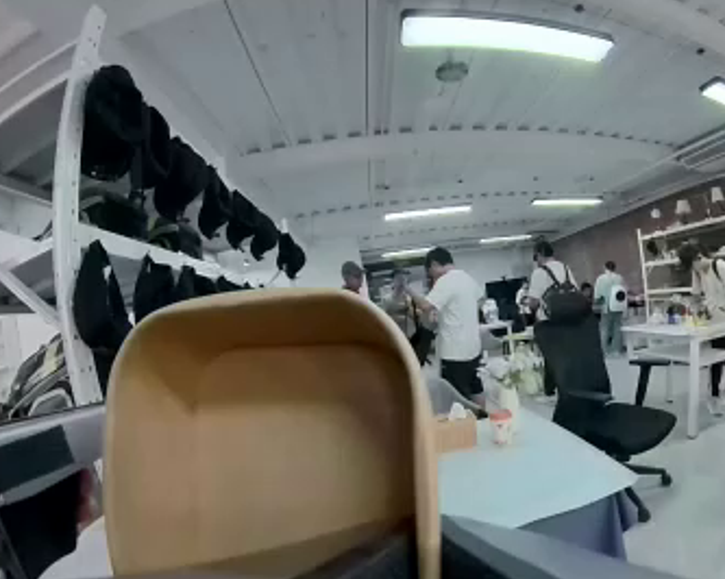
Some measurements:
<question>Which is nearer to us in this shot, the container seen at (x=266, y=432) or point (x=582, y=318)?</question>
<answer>The container seen at (x=266, y=432)</answer>
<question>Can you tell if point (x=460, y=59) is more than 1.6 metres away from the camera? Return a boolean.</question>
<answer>True</answer>
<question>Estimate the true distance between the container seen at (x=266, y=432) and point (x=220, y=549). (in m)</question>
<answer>About 0.06 metres</answer>
